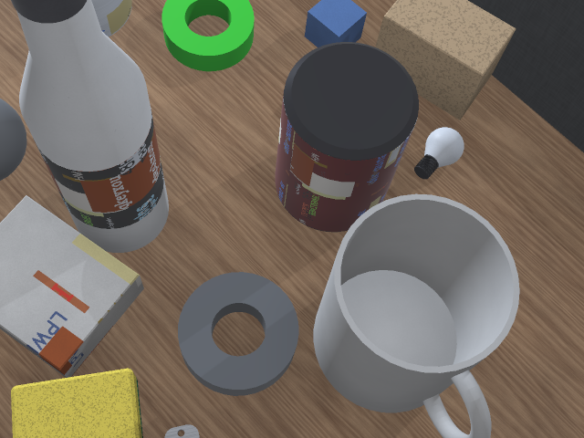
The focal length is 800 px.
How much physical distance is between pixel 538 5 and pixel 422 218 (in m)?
0.569

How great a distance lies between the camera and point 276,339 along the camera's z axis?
1.533 ft

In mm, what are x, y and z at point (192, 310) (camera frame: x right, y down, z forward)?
(-58, 54, 471)

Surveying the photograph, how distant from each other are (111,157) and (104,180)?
0.022 meters

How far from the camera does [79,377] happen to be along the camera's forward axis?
1.468 ft

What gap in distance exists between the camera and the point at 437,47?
50.9 centimetres

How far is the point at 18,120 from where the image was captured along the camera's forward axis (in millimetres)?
491

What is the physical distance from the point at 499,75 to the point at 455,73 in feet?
1.789

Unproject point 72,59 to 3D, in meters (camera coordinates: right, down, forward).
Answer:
(-0.091, -0.066, 0.334)

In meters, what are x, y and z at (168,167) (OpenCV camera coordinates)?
(-0.081, -0.034, 0.527)

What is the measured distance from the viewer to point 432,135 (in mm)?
526

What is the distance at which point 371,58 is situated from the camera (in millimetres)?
439

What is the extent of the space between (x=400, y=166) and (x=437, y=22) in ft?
0.318

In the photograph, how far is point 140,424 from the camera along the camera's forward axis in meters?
0.457

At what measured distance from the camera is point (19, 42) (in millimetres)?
556

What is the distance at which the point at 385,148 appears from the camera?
1.378 ft
